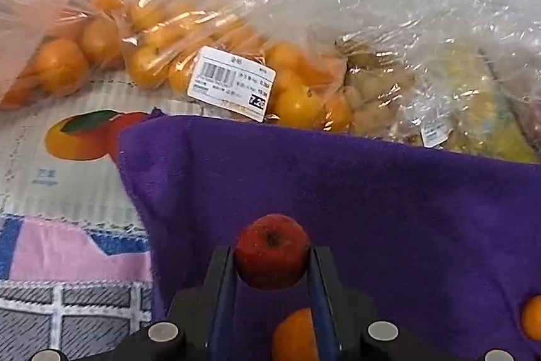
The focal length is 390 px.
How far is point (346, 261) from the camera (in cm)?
22.1
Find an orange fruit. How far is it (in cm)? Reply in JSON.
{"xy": [297, 349], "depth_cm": 15.8}
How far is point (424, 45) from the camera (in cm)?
27.8
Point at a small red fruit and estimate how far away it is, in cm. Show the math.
Location: (273, 250)
Edges: (272, 213), (272, 290)
Size in the image = 290 − 213 = 77 px
Physical size ≈ 2.4 cm
Depth = focal length × physical size / size in the image = 390 × 2.4 / 77 = 12.2 cm
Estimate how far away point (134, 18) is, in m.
0.261
